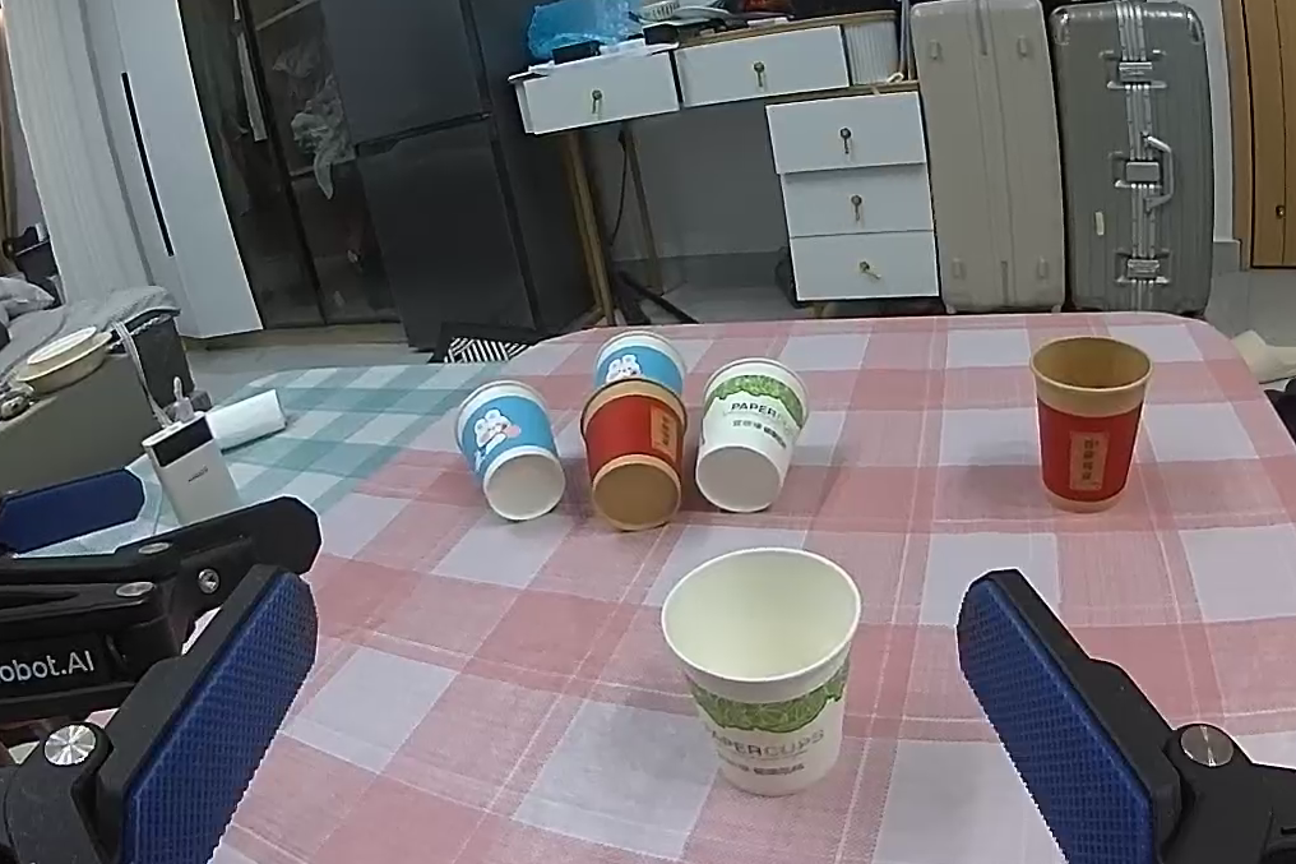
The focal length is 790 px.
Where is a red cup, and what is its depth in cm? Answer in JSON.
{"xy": [634, 451], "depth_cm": 47.6}
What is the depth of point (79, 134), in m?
2.572
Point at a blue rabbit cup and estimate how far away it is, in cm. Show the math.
Pixel: (509, 444)
Edge pixels: (471, 472), (554, 430)
Size in the image = √((554 − 471)² + (472 − 430)²) = 93 px
Physical size ≈ 6.3 cm
Depth = focal length × physical size / size in the image = 790 × 6.3 / 93 = 53.5 cm
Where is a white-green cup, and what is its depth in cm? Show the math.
Pixel: (751, 438)
Edge pixels: (700, 416), (793, 452)
Size in the image = √((793 − 700)² + (452 − 416)²) = 100 px
Physical size ≈ 6.3 cm
Depth = focal length × physical size / size in the image = 790 × 6.3 / 100 = 49.8 cm
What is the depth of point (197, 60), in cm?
241.2
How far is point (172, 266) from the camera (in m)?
2.829
